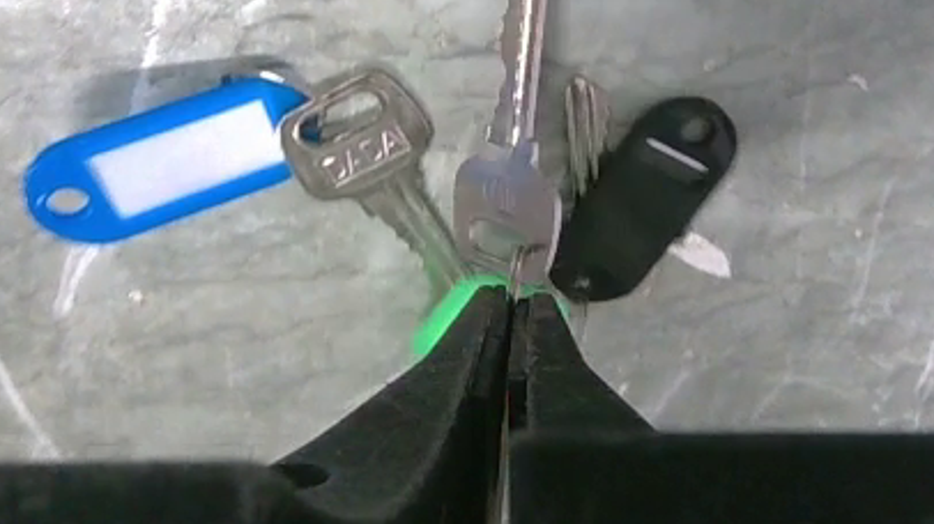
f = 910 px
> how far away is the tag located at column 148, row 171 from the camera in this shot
Estimated at 15.4 centimeters.
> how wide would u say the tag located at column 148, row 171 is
I'd estimate 2.0 centimeters.
